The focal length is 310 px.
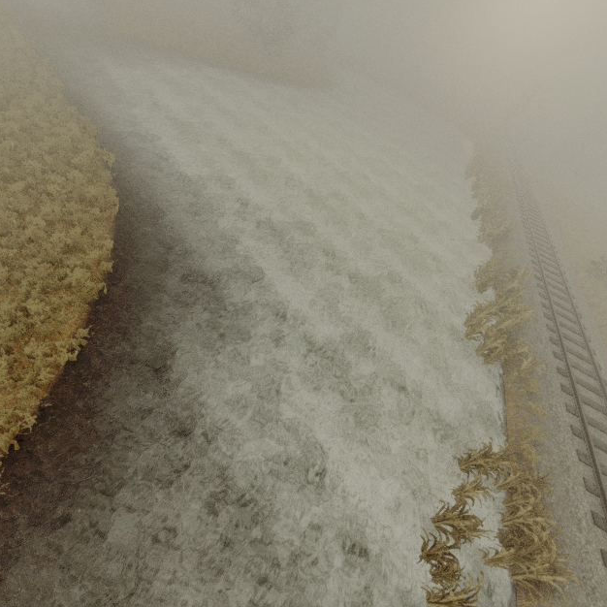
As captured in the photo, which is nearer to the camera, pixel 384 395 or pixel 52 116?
pixel 384 395

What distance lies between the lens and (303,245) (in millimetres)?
14987

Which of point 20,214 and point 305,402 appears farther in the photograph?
point 20,214

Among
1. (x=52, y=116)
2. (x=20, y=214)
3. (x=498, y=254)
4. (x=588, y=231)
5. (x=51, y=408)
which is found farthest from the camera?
(x=588, y=231)

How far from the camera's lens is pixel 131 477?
6885 millimetres

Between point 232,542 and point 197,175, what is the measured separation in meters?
15.6

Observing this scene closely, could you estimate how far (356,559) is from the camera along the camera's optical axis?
285 inches

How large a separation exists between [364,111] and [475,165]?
1441 cm

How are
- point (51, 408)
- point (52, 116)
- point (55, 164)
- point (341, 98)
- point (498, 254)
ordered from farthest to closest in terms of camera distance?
point (341, 98), point (498, 254), point (52, 116), point (55, 164), point (51, 408)

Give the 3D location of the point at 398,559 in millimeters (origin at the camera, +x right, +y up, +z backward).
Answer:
(2308, -6246, -7498)

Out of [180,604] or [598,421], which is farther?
[598,421]

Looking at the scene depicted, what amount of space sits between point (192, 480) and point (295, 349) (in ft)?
16.0

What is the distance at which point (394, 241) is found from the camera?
18236 millimetres

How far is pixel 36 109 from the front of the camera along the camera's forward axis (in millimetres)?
14901

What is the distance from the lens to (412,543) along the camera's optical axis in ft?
25.7

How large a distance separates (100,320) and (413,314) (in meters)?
12.1

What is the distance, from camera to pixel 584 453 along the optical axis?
33.9ft

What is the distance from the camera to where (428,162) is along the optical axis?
3150cm

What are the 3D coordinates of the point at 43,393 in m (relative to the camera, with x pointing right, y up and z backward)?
(-6.15, -2.12, -7.37)

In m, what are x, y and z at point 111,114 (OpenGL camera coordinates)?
(-10.70, 10.55, -17.50)

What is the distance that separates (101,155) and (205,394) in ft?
41.6
